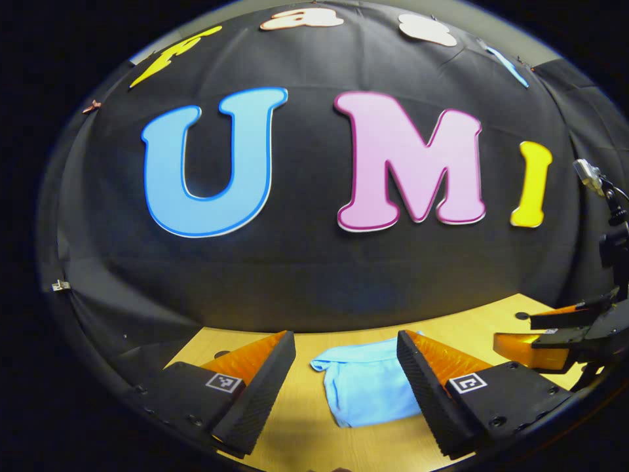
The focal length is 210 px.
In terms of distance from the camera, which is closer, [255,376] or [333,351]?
[255,376]

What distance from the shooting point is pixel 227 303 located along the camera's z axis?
44.5 centimetres

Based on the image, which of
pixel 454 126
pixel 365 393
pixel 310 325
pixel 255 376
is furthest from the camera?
pixel 310 325

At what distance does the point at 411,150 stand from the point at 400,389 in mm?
504

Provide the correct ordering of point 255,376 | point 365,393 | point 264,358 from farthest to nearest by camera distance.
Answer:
point 365,393 → point 264,358 → point 255,376

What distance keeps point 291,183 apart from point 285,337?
28.2 cm

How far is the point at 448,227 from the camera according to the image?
0.372 meters

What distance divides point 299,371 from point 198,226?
0.380 m

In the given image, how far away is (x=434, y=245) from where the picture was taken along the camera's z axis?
1.260 feet

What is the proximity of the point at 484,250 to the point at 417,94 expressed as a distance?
1.457 ft

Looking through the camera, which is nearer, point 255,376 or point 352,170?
point 255,376

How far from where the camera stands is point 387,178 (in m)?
0.347

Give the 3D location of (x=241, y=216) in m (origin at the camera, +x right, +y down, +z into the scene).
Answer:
(-0.129, -0.039, 0.354)

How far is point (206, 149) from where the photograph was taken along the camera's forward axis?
1.080 feet

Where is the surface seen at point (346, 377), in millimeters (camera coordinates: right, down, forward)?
(49, 323, 332)

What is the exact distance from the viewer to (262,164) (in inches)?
13.26

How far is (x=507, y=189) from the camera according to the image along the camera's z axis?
0.346 meters

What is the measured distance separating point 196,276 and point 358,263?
0.349 meters

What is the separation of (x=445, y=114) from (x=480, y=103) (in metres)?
0.158

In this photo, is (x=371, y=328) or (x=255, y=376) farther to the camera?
(x=371, y=328)

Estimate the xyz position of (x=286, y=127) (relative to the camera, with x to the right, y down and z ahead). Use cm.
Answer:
(-5.8, -21.5, 32.8)

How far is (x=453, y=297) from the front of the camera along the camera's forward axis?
435mm

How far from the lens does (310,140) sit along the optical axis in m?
0.333
